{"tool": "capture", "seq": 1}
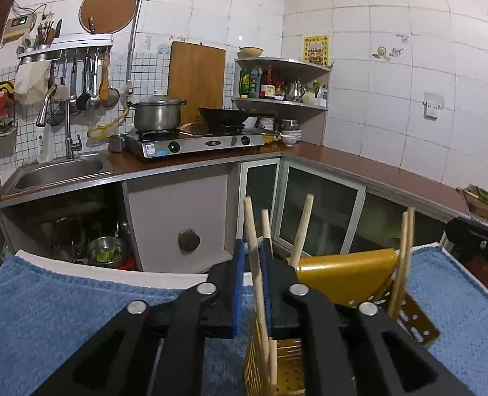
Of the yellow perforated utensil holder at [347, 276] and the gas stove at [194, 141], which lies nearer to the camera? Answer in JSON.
{"value": "yellow perforated utensil holder"}
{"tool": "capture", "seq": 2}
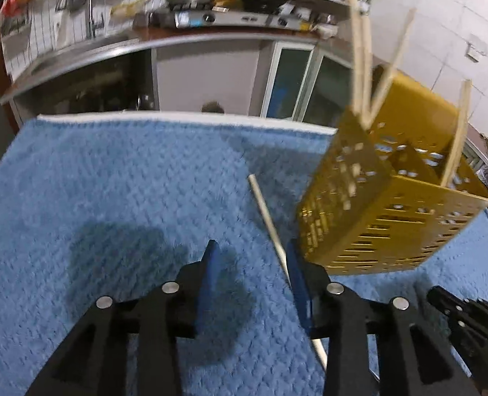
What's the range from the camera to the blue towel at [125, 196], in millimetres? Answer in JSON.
{"value_mm": 210}
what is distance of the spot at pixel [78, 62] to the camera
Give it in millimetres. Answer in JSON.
{"value_mm": 488}
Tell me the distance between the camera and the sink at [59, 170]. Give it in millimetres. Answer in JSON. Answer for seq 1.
{"value_mm": 749}
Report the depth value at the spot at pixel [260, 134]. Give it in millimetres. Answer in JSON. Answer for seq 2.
{"value_mm": 303}
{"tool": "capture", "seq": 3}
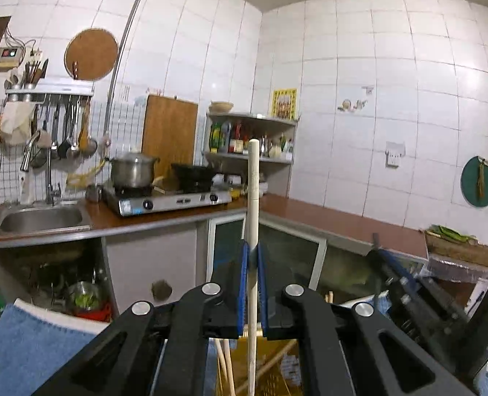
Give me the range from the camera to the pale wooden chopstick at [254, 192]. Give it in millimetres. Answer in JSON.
{"value_mm": 121}
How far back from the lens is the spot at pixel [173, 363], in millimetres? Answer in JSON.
{"value_mm": 46}
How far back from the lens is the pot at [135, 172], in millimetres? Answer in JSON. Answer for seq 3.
{"value_mm": 1021}
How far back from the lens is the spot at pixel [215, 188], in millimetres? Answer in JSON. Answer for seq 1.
{"value_mm": 1162}
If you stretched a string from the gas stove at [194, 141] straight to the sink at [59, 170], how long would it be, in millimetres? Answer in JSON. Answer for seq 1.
{"value_mm": 663}
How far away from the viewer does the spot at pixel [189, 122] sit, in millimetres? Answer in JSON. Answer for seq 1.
{"value_mm": 1427}
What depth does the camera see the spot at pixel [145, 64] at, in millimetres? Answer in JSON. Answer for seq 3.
{"value_mm": 1222}
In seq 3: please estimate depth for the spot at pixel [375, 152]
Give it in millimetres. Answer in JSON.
{"value_mm": 1370}
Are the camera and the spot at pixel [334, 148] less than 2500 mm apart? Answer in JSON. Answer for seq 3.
{"value": true}
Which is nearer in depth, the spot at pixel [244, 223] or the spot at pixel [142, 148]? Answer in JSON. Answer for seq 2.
{"value": "spot at pixel [244, 223]"}
